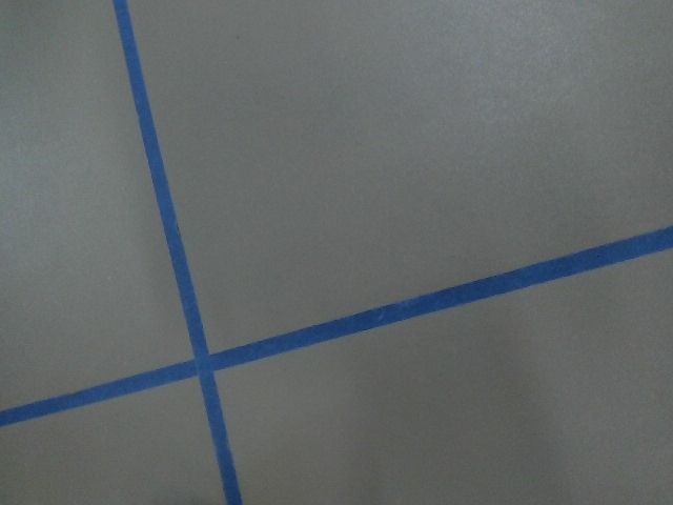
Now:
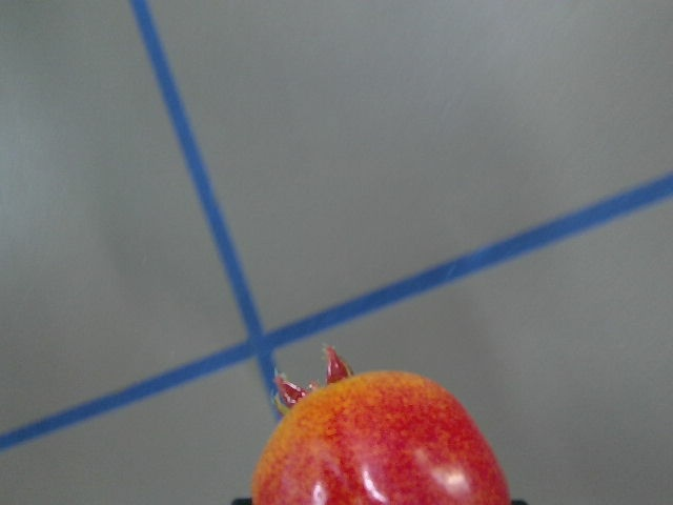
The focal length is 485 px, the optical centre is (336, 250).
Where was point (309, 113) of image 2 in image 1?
[325, 67]
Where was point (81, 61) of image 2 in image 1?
[113, 16]
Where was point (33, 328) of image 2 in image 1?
[41, 270]
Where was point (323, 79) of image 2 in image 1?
[341, 34]
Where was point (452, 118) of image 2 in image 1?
[468, 74]
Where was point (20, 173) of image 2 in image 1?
[46, 119]
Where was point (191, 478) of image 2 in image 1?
[178, 429]
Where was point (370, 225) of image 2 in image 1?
[378, 179]
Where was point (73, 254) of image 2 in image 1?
[86, 198]
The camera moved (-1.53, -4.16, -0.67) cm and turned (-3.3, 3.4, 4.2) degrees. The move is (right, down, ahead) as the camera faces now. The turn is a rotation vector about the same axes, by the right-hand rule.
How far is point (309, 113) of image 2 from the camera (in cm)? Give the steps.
Match in image 1: (325, 67)
Lens distortion: small
With the camera's turn undone = (325, 67) rotated by (3.3, -3.4, -4.2) degrees = (281, 36)
Shift in y = 36 − 113 = -77 px
Pixels from centre = 36 − 250 = -214 px
Depth = (focal length × move down − pixels from centre × move ahead) ÷ shift = (485 × (-4.16) − (-214) × (-0.67)) ÷ (-77) = (-2017.6 − 143.38) ÷ (-77) = -2160.98 ÷ (-77) = 28.1 cm
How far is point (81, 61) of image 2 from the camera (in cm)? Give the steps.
Match in image 1: (113, 16)
Lens distortion: small
With the camera's turn undone = (113, 16) rotated by (3.3, -3.4, -4.2) degrees = (51, -8)
Shift in y = -8 − 61 = -69 px
Pixels from centre = -8 − 250 = -258 px
Depth = (focal length × move down − pixels from centre × move ahead) ÷ shift = (485 × (-4.16) − (-258) × (-0.67)) ÷ (-69) = (-2017.6 − 172.86) ÷ (-69) = -2190.46 ÷ (-69) = 31.7 cm
